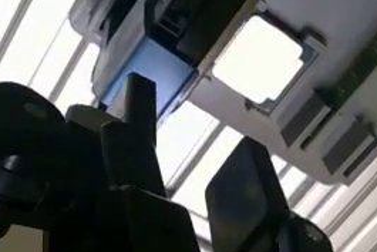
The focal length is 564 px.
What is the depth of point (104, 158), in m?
0.11
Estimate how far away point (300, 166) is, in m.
0.37
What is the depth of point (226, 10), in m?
0.17
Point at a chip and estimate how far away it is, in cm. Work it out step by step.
Pixel: (259, 57)
Endpoints: (238, 93), (281, 31)
Span in pixels = √((281 - 238)² + (93 - 31)²) = 75 px
Physical span ≈ 4.2 cm
Depth = focal length · physical span / span in pixels = 564 · 4.2 / 75 = 31.6 cm
